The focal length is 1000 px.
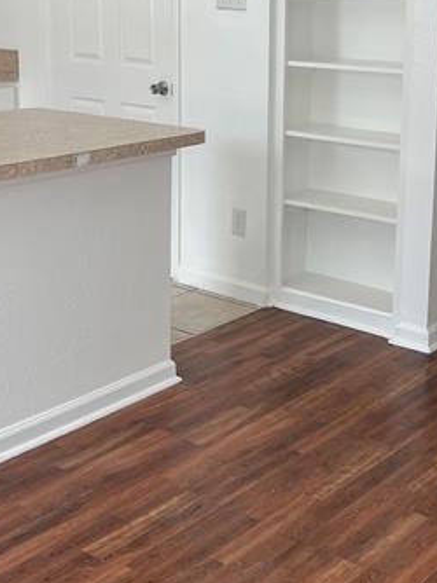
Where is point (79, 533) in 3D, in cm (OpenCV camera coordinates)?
(-36, 63, 280)

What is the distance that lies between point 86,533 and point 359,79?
2.35 meters

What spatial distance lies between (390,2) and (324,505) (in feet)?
7.28

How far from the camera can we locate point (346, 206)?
4204 mm

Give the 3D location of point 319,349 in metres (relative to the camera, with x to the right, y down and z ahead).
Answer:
(0.40, 0.23, 4.01)

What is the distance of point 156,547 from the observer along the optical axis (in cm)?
273

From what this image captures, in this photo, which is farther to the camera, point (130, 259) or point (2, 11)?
point (2, 11)

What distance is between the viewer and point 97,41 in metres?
4.83

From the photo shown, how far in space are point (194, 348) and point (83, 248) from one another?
925 millimetres

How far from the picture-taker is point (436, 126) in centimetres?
373

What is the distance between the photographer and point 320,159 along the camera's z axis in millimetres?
4491

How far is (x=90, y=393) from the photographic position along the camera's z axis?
3.41m

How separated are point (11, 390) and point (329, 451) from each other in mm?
994

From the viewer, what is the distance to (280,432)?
11.0ft

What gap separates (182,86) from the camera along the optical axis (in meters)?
4.52

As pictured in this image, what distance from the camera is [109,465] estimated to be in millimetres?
3152

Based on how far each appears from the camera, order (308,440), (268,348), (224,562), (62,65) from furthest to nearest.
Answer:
1. (62,65)
2. (268,348)
3. (308,440)
4. (224,562)

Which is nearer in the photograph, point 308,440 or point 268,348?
point 308,440

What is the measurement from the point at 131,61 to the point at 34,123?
1.36 metres

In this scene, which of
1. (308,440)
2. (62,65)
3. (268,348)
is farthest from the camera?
(62,65)

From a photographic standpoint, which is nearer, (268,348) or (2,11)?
(268,348)

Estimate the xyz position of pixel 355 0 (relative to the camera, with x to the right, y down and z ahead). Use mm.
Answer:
(593, -1258, 4197)

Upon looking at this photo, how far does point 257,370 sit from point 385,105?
1298mm
